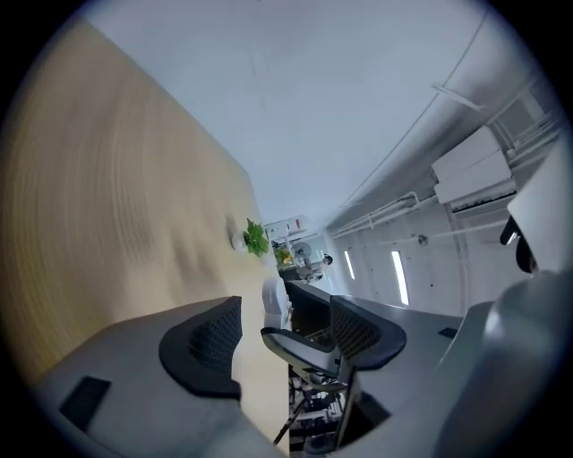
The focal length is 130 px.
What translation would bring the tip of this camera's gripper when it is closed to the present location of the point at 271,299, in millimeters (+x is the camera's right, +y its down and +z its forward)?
(-24, 18, 17)

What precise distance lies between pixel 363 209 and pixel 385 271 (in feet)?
7.94

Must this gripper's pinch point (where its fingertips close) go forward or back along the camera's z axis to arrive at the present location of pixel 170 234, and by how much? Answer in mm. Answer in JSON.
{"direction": "forward", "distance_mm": 59}

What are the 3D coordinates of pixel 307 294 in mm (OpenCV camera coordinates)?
(29, 95, 182)

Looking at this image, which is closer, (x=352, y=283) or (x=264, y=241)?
(x=264, y=241)

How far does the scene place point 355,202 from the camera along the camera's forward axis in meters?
3.15

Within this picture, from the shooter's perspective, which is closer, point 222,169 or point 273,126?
point 222,169

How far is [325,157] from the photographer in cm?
106.1

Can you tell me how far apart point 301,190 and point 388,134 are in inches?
42.29

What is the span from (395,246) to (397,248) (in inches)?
4.82

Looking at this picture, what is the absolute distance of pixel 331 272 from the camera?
15.985 ft

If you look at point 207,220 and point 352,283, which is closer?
point 207,220

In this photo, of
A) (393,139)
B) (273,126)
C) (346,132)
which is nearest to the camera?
(273,126)

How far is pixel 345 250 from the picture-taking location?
506.3 centimetres

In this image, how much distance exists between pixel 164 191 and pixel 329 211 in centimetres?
334.5

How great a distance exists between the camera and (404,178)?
7.016 ft

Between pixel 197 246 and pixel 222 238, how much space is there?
0.346 feet

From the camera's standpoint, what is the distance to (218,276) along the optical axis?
0.27 metres

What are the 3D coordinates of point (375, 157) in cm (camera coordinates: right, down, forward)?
(96.3, -78.4, 123.0)

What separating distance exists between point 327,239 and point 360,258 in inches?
66.98

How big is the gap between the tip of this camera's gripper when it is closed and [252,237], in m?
0.28

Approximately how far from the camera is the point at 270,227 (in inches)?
105.14

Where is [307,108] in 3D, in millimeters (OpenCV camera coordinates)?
(103, -630, 563)

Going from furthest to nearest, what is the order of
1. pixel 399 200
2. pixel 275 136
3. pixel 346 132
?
pixel 399 200, pixel 346 132, pixel 275 136

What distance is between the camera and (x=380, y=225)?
4021 millimetres

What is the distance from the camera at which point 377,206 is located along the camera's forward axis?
3.39 meters

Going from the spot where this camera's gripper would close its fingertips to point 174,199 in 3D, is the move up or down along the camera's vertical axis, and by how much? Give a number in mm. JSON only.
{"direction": "up", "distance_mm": 104}
